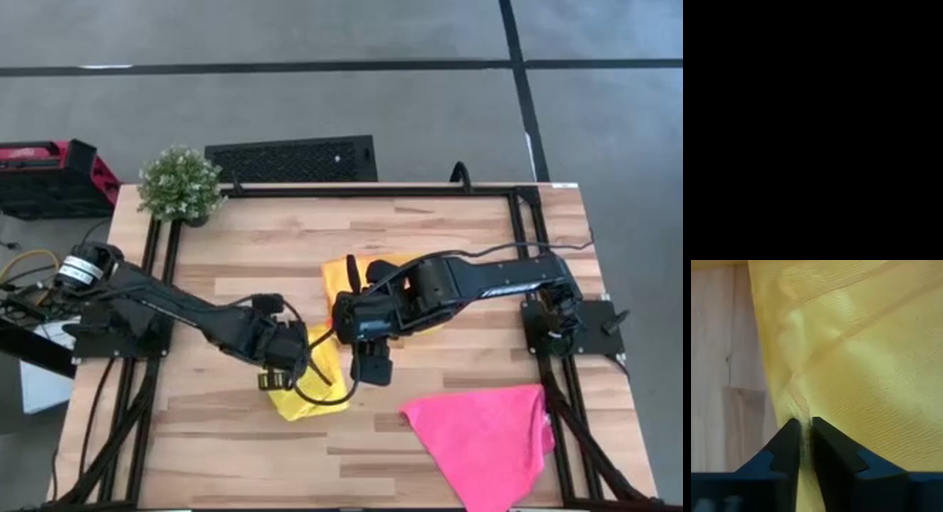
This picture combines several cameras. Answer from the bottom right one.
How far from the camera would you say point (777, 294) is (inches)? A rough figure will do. Approximately 6 inches.
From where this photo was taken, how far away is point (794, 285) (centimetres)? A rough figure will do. Approximately 14 centimetres.
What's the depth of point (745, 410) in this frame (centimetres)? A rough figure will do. Approximately 18 centimetres.
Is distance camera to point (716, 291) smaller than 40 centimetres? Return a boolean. True
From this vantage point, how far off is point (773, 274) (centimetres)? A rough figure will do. Approximately 14 centimetres.
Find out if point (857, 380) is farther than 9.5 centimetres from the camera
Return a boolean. True
